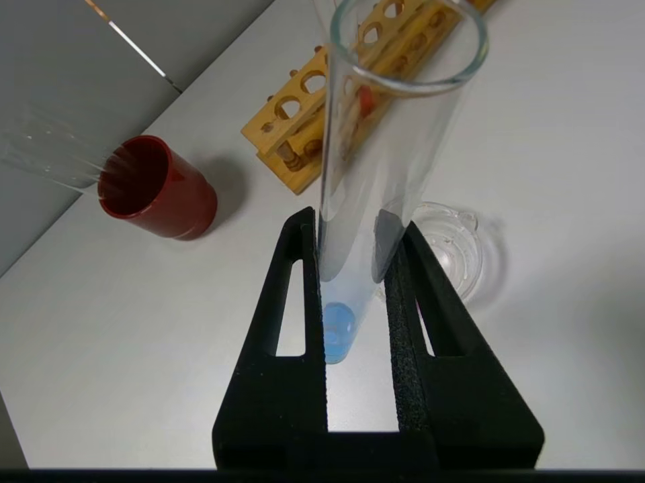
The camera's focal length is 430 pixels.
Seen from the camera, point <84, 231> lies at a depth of 0.51 meters.
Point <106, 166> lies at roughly 0.40 meters from the camera.
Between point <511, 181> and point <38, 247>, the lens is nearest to point <511, 181>.
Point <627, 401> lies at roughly 0.30 meters from the camera.
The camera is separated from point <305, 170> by 0.42 meters.
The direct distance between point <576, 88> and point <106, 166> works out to 0.43 meters.
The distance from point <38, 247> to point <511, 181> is 0.54 meters.
